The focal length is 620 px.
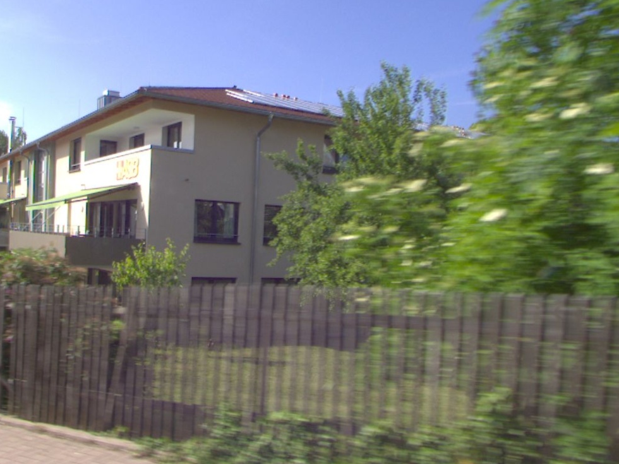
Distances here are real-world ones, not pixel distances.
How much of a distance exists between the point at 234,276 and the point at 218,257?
1020 mm

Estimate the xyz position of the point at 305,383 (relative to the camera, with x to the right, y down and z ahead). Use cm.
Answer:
(-13, 319, 1362)

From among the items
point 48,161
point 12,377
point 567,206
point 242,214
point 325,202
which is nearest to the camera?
point 567,206

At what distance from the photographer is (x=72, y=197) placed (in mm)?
25702

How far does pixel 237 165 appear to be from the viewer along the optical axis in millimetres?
24632

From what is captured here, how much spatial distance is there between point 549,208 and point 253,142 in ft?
69.6

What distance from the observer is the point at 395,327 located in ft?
12.5

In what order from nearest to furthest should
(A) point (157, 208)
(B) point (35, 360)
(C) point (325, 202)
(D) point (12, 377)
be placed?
(B) point (35, 360) → (D) point (12, 377) → (C) point (325, 202) → (A) point (157, 208)

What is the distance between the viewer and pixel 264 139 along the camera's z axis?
83.3 feet

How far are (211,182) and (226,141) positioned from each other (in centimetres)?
171

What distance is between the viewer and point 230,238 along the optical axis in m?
24.9

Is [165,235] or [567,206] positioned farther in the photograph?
[165,235]

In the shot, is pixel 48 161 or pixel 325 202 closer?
pixel 325 202

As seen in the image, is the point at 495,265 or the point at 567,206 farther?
the point at 567,206

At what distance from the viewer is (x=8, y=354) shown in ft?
19.5

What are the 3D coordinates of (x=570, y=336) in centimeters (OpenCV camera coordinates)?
(130, 52, 339)

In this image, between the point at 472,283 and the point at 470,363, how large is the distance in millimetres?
516

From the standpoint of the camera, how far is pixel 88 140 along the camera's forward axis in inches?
1142

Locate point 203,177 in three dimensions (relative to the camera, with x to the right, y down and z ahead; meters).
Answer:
(-4.11, -2.06, 23.71)

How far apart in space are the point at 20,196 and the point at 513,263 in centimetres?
4281

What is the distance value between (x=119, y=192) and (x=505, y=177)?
22515 mm

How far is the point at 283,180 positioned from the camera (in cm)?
2603

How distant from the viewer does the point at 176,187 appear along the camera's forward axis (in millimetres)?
23043
